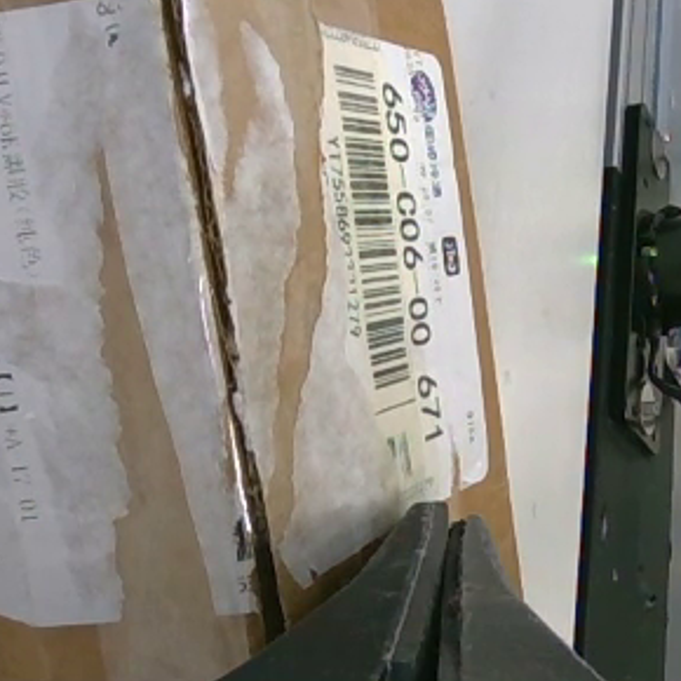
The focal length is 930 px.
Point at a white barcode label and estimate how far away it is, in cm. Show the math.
Location: (383, 120)
Opposite edges: (369, 37), (433, 498)
Size in pixels = sqrt((433 - 369)^2 + (498 - 37)^2) = 465 px
Actual size: about 6.9 cm
Distance from the camera = focal length * actual size / size in pixels = 930 * 6.9 / 465 = 13.8 cm
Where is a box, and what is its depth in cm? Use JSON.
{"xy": [130, 97], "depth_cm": 10.1}
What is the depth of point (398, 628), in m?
0.094
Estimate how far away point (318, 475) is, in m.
0.119
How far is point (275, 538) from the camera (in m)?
0.111
